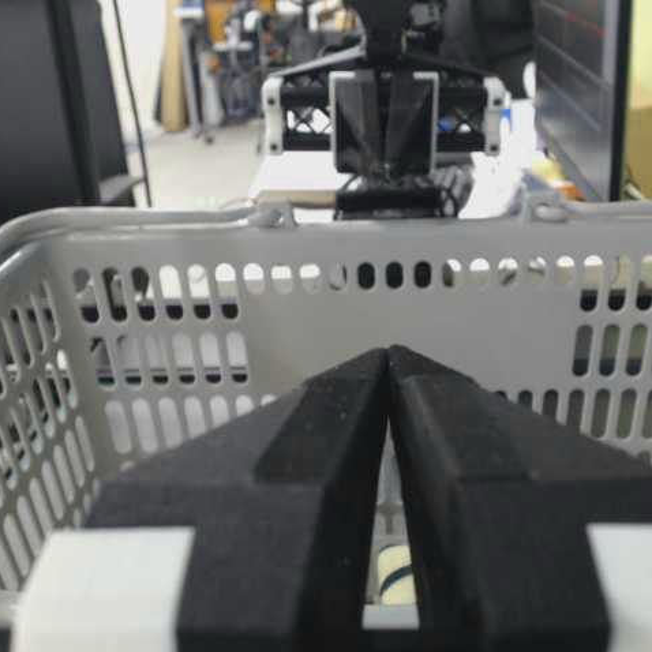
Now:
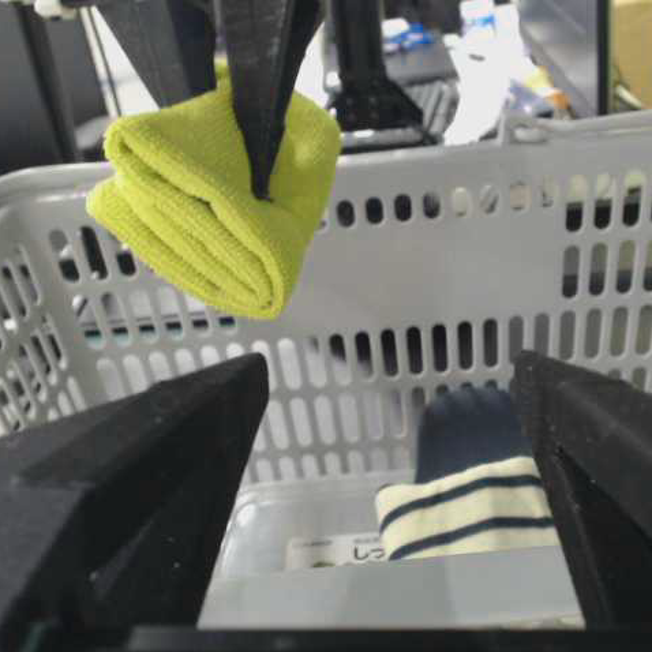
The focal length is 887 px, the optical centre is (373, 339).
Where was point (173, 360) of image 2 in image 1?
[182, 407]
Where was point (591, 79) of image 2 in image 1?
[604, 174]
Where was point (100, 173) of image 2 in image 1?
[131, 217]
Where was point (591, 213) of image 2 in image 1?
[605, 294]
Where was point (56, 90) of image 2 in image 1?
[86, 144]
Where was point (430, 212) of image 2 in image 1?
[448, 281]
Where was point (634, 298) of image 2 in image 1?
[644, 381]
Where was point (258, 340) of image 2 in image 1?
[268, 394]
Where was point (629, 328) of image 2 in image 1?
[636, 410]
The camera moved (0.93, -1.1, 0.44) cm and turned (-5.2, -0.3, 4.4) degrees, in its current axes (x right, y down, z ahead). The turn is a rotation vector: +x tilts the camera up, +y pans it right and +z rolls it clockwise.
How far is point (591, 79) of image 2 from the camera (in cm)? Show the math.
Same point in image 1: (604, 174)
Lens distortion: small
Corrected for the turn = (604, 174) rotated by (5.2, 0.3, -4.4) degrees = (597, 71)
Disparity in y = 71 - 79 = -8 px, too small to triangulate
Estimated depth ≈ 105.2 cm
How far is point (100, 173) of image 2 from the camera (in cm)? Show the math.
Same point in image 1: (131, 217)
Lens distortion: small
Corrected for the turn = (131, 217) rotated by (5.2, 0.3, -4.4) degrees = (120, 153)
Disparity in x = 120 - 100 = 20 px
Pixels from centre = 120 - 373 = -253 px
Depth = (focal length * move right - pixels from centre * move ahead) / disparity = (887 * 0.93 - (-253) * 0.44) / 20 = (824.91 - (-111.32)) / 20 = 936.23 / 20 = 46.8 cm
